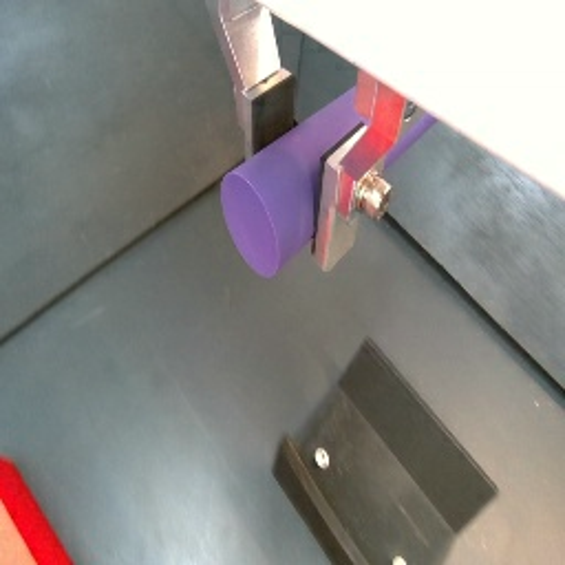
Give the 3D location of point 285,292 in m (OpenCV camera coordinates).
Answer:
(0.010, 0.005, 0.334)

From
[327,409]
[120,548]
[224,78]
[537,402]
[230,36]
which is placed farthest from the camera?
[224,78]

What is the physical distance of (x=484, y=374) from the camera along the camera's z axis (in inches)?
12.41

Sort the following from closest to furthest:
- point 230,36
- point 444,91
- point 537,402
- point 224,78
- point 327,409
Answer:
point 444,91
point 230,36
point 327,409
point 537,402
point 224,78

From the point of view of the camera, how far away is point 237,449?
0.894 feet

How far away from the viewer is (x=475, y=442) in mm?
289

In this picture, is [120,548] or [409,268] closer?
[120,548]

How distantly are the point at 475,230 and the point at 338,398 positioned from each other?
0.610ft

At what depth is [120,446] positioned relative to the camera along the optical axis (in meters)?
0.266

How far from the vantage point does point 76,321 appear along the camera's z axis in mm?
305

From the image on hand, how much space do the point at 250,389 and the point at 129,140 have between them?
0.206m

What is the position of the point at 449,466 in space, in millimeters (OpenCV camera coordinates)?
(128, 100, 252)

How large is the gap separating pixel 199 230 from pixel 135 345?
0.353ft

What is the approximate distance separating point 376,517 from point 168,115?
0.323 m

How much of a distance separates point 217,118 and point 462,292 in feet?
0.946

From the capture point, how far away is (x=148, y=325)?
1.013 feet

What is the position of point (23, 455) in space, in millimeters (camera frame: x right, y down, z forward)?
(-191, 97, 259)

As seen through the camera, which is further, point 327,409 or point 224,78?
point 224,78

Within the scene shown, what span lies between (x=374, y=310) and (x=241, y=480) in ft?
0.552

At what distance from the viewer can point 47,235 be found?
11.64 inches

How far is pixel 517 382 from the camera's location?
0.314 meters

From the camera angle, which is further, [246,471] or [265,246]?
[246,471]

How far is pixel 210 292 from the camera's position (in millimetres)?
327
